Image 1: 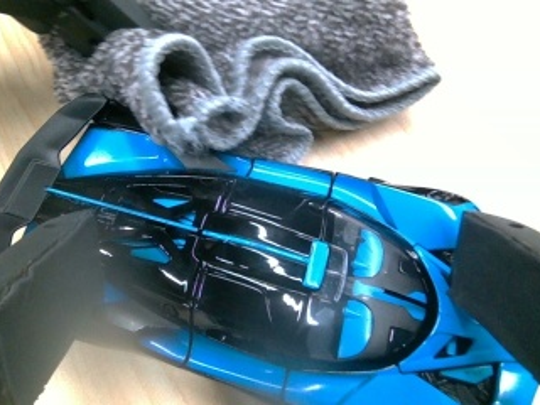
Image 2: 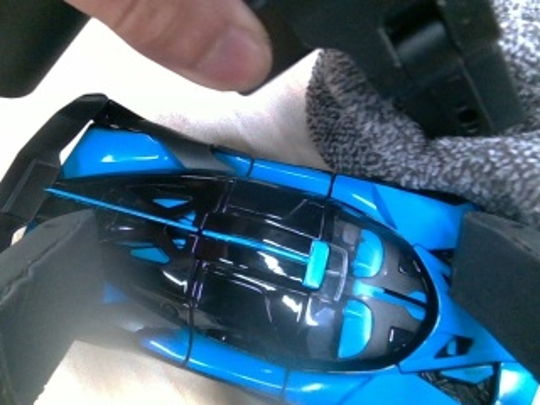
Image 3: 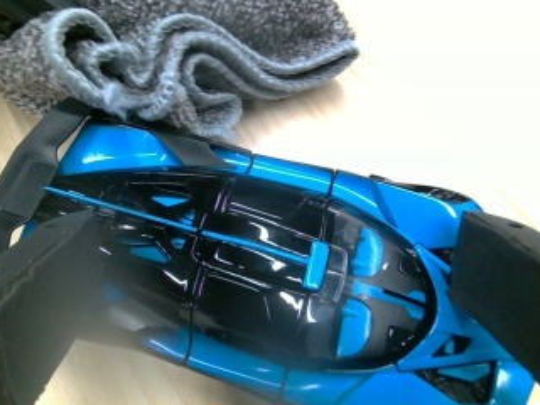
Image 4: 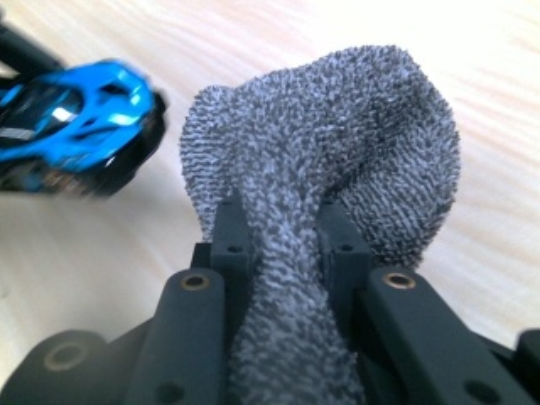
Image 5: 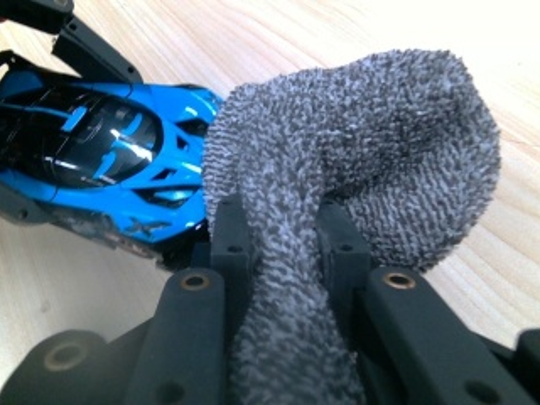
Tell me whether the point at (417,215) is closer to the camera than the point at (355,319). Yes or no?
no
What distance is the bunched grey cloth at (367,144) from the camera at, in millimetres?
96 mm
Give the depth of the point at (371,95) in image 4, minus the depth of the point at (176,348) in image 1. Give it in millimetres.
24 mm
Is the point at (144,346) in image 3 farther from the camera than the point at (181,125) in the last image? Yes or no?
no
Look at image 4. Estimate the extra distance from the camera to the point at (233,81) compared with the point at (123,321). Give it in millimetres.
81 mm
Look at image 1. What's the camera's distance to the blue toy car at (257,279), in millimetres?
88 mm
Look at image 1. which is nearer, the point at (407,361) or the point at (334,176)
the point at (407,361)
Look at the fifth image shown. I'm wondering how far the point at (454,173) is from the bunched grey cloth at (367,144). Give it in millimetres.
25 mm
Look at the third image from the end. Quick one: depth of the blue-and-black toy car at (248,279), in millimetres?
78 mm
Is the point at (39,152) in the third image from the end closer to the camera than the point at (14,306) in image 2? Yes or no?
no
